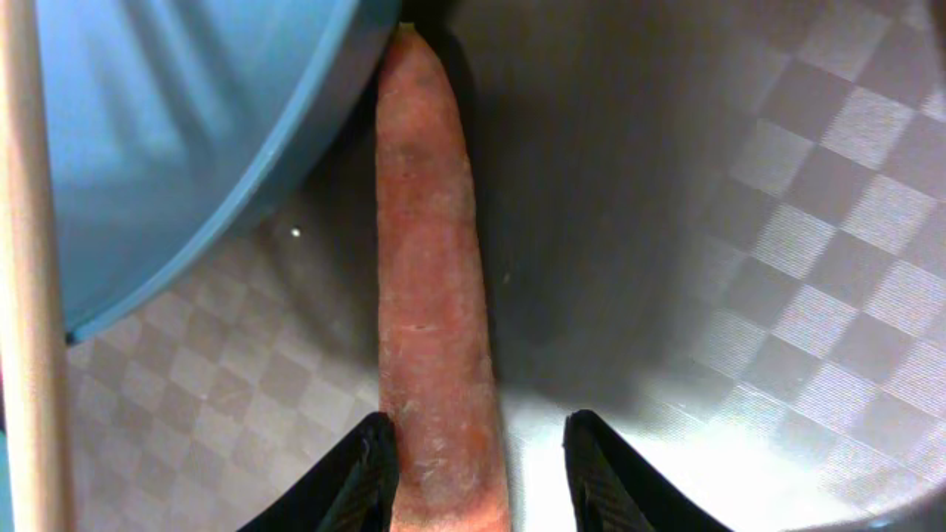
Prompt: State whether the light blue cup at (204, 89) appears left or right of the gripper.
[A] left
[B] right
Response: A

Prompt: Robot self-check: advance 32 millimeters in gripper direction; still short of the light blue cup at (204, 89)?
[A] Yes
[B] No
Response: A

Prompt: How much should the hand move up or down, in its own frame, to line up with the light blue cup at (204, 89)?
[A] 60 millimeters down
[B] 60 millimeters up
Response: B

